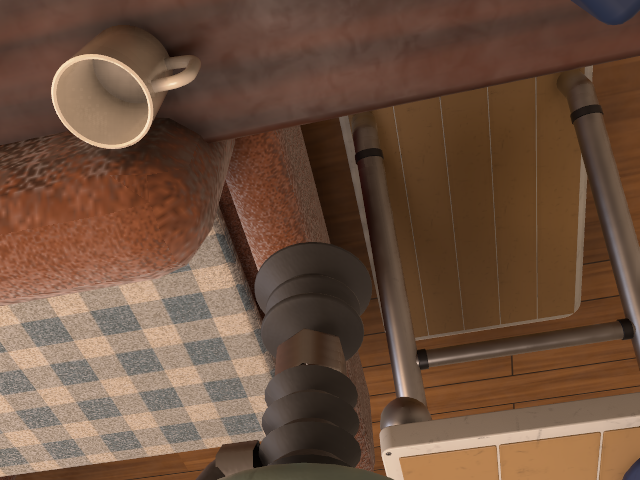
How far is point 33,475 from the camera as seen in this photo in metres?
2.207

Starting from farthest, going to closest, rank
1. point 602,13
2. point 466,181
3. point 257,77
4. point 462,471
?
point 466,181 > point 257,77 > point 462,471 > point 602,13

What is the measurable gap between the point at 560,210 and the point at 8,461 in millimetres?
1350

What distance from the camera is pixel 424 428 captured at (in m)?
0.526

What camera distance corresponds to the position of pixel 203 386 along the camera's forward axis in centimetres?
112.5

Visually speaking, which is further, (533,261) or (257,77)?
(533,261)

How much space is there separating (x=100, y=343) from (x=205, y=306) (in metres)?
0.219

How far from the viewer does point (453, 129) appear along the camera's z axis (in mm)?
1236

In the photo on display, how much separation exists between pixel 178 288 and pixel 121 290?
9.7 centimetres

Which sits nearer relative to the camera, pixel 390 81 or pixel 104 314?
pixel 390 81

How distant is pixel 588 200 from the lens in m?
1.503

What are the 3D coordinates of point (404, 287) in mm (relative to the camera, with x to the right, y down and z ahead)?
(157, 89, 1090)

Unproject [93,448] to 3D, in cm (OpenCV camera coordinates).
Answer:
(-48.0, 44.2, 123.8)

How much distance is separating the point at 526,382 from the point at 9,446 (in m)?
1.488

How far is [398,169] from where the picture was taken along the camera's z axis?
4.235 ft

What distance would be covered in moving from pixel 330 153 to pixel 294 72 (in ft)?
2.800

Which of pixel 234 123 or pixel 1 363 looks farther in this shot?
pixel 1 363

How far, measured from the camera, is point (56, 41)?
55.7cm

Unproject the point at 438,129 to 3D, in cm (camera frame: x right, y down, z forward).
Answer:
(25.0, -23.3, 123.6)

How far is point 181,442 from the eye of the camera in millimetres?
1226

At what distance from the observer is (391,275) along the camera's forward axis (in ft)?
3.556

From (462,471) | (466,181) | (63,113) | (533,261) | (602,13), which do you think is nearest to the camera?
(602,13)

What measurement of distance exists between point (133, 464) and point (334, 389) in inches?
91.63
